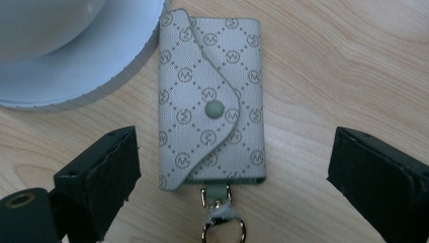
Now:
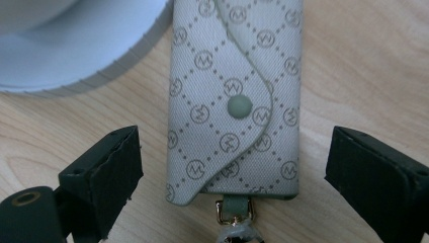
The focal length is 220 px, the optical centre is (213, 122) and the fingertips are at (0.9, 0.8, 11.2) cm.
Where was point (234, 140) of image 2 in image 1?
[211, 135]
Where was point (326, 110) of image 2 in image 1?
[285, 111]
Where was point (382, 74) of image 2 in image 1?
[326, 80]
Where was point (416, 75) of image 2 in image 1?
[350, 80]
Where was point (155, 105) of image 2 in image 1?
[146, 113]
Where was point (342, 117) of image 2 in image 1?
[298, 116]
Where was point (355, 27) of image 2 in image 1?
[303, 46]
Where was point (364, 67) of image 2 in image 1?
[312, 76]
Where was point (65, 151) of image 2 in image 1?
[68, 157]
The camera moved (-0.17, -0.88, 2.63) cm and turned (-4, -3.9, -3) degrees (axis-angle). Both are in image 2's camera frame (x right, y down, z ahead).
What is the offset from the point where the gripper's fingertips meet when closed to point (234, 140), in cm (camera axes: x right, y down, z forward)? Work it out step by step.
Same point in image 1: (211, 135)
Lens distortion: small
Corrected for the turn = (211, 135) rotated by (4, 3.9, 3) degrees = (226, 120)
Parallax in y = 120 - 140 = -20 px
Pixels from centre = 120 - 122 = -2 px
Depth = (focal length · move down - pixels from centre · move ahead) / parallax = (220 · (-0.88) - (-2) · 2.63) / (-20) = (-193.6 - (-5.26)) / (-20) = -188.34 / (-20) = 9.4 cm
Right of the camera = (x - centre x) · depth / focal length = (234 - 213) · 9.4 / 220 = 0.9 cm
Down from the camera = (y - centre y) · depth / focal length = (140 - 122) · 9.4 / 220 = 0.8 cm
From the fingertips = (right, down, depth) - fingertips = (0.9, 0.8, 9.4) - (0.9, 0.8, 11.2) = (0.0, 0.0, -1.8) cm
Between the fingers? yes
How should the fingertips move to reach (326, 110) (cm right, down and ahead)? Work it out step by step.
Same point in image 1: (285, 111)
Lens distortion: small
Corrected for the turn = (285, 111) rotated by (4, 3.9, 3) degrees = (303, 99)
Parallax in x = 303 - 326 = -23 px
Pixels from centre = 303 - 213 = 90 px
Depth = (focal length · move right - pixels from centre · move ahead) / parallax = (220 · (-0.17) - 90 · 2.63) / (-23) = (-37.4 - 236.7) / (-23) = -274.1 / (-23) = 11.9 cm
Right of the camera = (x - centre x) · depth / focal length = (326 - 213) · 11.9 / 220 = 6.1 cm
Down from the camera = (y - centre y) · depth / focal length = (110 - 122) · 11.9 / 220 = -0.6 cm
From the fingertips = (right, down, depth) - fingertips = (6.1, -0.6, 11.9) - (0.9, 0.8, 11.2) = (5.2, -1.4, 0.7) cm
Between the fingers? no
